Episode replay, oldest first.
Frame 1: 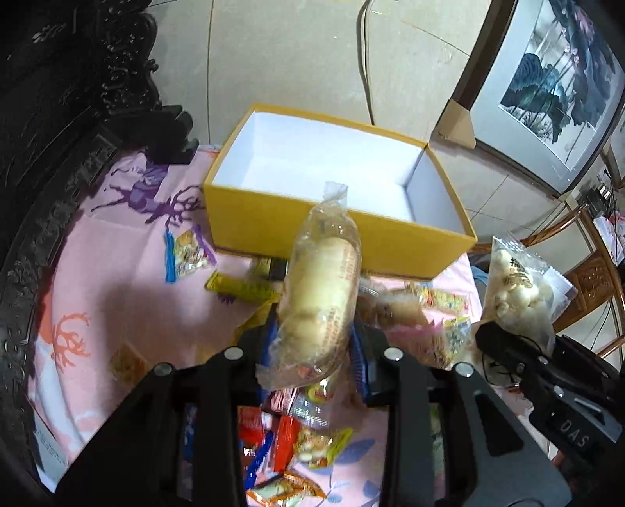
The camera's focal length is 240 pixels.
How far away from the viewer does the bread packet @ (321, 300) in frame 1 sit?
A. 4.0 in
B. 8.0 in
A. 4.0 in
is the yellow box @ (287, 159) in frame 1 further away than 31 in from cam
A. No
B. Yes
A. No
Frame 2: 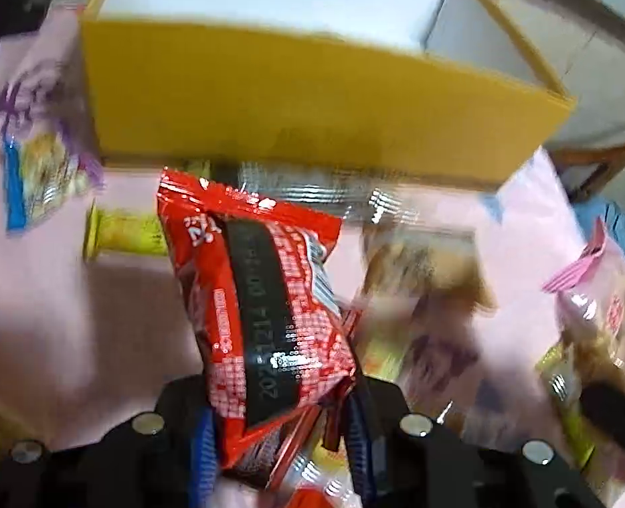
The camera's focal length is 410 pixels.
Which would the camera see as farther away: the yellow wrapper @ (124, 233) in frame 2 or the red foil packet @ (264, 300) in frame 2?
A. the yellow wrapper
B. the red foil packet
A. the yellow wrapper
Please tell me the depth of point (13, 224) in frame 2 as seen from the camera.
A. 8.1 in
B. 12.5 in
A. 8.1 in
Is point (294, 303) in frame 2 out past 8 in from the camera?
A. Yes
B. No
B. No
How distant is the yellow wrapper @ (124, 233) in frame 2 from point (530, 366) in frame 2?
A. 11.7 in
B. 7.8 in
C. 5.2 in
A. 11.7 in
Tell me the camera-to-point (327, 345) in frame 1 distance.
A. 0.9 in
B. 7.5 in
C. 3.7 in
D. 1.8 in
C. 3.7 in
